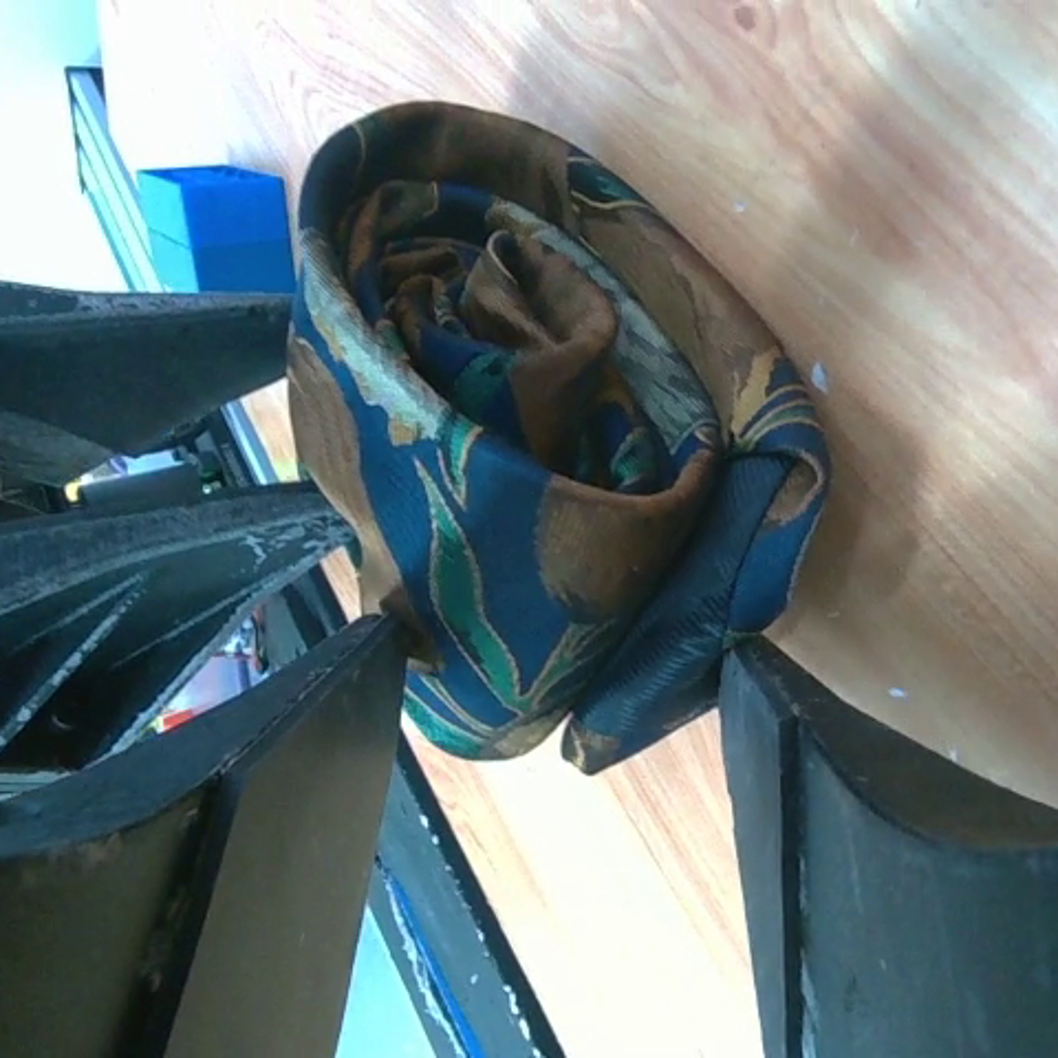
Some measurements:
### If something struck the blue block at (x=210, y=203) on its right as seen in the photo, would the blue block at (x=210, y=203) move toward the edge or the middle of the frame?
the edge

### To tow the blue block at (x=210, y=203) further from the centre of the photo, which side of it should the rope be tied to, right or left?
left

